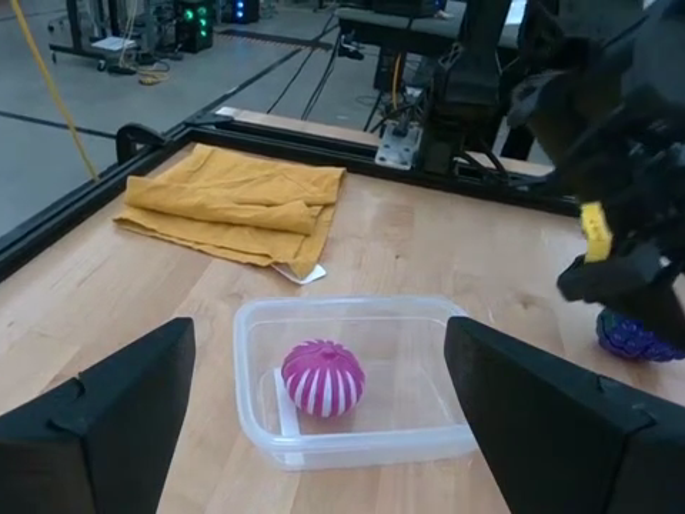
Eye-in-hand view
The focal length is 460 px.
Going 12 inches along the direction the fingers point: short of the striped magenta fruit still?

nope

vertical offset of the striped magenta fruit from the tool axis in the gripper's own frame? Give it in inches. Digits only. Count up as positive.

-4.5

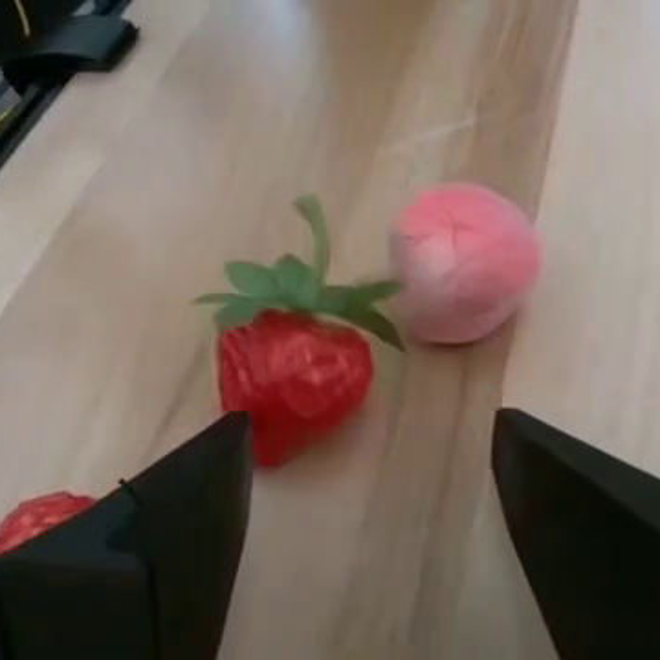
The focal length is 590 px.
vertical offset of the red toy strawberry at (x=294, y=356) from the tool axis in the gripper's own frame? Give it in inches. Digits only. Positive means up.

+0.5

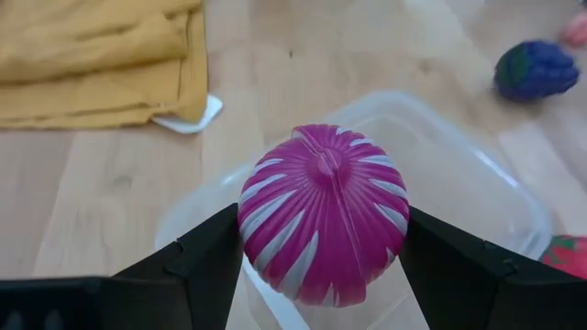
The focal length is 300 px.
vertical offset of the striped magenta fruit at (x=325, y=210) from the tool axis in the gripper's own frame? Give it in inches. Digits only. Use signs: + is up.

+0.7

